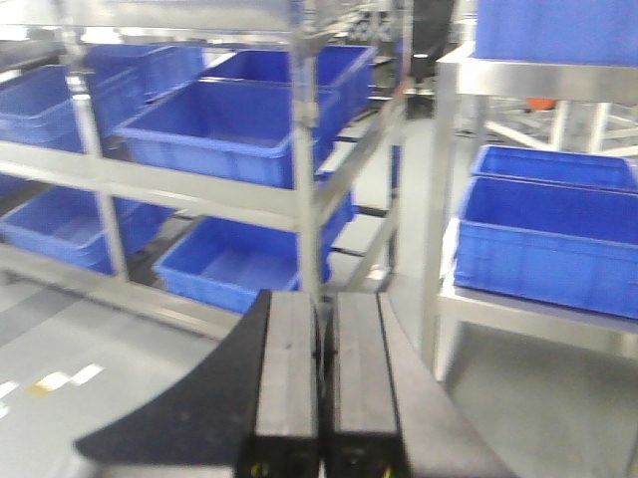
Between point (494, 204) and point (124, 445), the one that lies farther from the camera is point (494, 204).
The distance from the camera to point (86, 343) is 162.6 centimeters.
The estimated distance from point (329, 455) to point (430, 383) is 2.0 centimeters.
